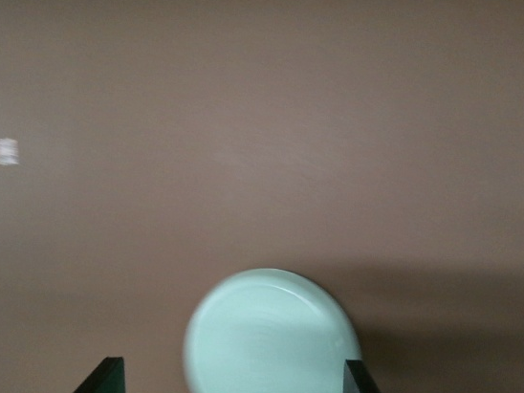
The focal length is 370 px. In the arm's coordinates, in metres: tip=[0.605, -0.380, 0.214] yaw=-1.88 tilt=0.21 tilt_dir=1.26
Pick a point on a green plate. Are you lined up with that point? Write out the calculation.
Green plate: at (271, 341)
Where the gripper would land: (294, 267)
Gap right in the image: about -0.021 m
Gap up in the image: about -0.072 m
Image right, in the arm's axes = (cos(yaw), sin(yaw)) = (cos(-1.88), sin(-1.88)) = (-0.304, -0.953)
Image up, in the arm's axes = (-sin(yaw), cos(yaw)) = (0.953, -0.304)
Move = gap right * image right + gap up * image up = -0.021 * (-0.304, -0.953) + (-0.072) * (0.953, -0.304) = (-0.062, 0.042) m
New position = tip + move = (0.605, -0.380) + (-0.062, 0.042) = (0.543, -0.338) m
Distance to move = sqrt((-0.062)^2 + 0.042^2) = 0.075 m
Lined up (within 0.02 m)? 0.075 >= 0.02, so no
